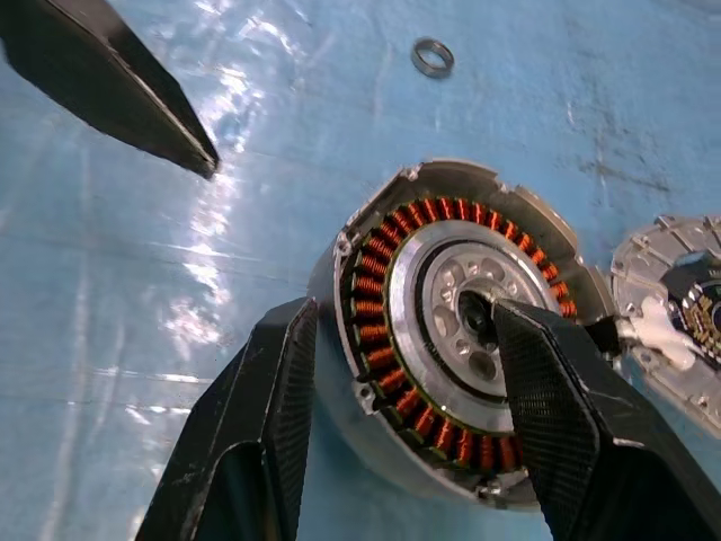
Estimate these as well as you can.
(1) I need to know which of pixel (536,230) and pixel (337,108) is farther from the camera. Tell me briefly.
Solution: It would be pixel (337,108).
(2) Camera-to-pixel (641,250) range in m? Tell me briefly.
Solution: The camera is 0.142 meters from pixel (641,250).
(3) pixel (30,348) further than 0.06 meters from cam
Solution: Yes
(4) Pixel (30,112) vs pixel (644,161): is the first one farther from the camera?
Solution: No
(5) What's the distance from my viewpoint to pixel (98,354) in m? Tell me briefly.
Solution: Its depth is about 0.112 meters.
